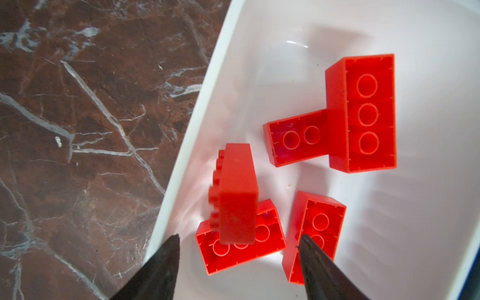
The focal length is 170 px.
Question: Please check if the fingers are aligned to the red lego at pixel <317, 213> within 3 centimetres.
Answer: no

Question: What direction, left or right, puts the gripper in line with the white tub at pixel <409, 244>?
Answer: For the white tub, it's right.

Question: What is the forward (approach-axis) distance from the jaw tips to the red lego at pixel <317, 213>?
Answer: Estimated 3.3 centimetres.

